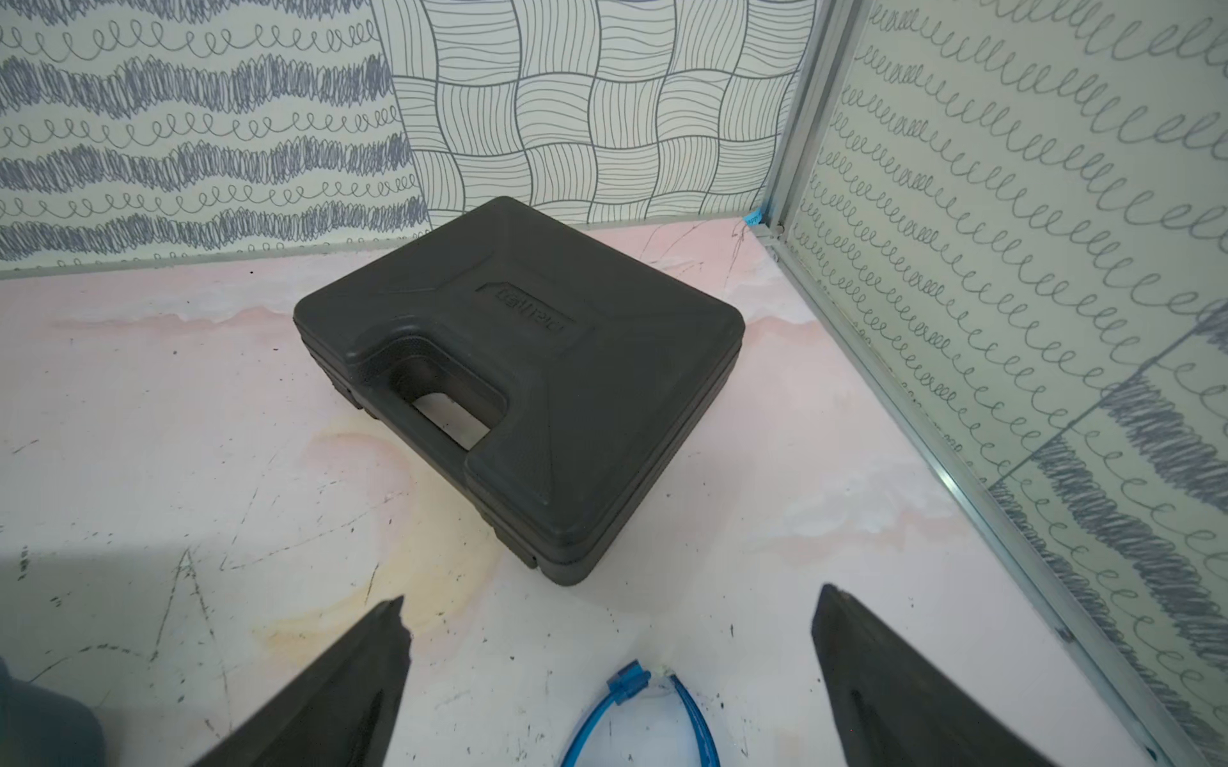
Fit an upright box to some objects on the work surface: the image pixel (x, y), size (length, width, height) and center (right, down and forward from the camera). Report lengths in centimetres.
black plastic tool case: [587, 365], [22.2, 17.7, 6.5], [-5.6, -1.3, 28.1] cm

